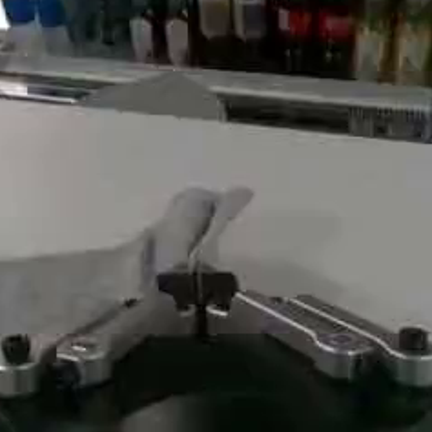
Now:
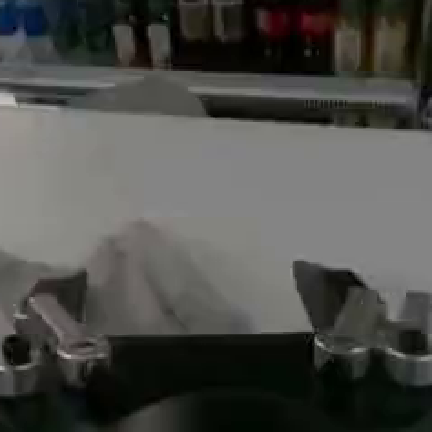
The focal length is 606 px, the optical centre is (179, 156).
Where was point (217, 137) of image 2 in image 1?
[261, 144]
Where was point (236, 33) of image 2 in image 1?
[256, 33]
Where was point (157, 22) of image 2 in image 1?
[176, 18]
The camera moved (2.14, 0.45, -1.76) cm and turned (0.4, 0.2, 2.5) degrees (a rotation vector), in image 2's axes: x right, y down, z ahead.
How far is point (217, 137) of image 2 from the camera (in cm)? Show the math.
Match in image 1: (261, 144)
Lens distortion: small
With the camera's turn undone = (261, 144) rotated by (-0.4, -0.2, -2.5) degrees = (258, 145)
Disparity in x = 258 - 217 = 41 px
Pixels from centre = 258 - 179 = 79 px
Depth = (focal length * move right - pixels from centre * move ahead) / disparity = (606 * 2.14 - 79 * (-1.76)) / 41 = (1296.84 - (-139.04)) / 41 = 1435.88 / 41 = 35.0 cm
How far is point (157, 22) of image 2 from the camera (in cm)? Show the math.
Match in image 1: (176, 18)
Lens distortion: small
With the camera's turn undone = (176, 18) rotated by (-0.4, -0.2, -2.5) degrees = (168, 23)
Disparity in x = 168 - 157 = 11 px
Pixels from centre = 168 - 179 = -11 px
Depth = (focal length * move right - pixels from centre * move ahead) / disparity = (606 * 2.14 - (-11) * (-1.76)) / 11 = (1296.84 - 19.36) / 11 = 1277.48 / 11 = 116.1 cm
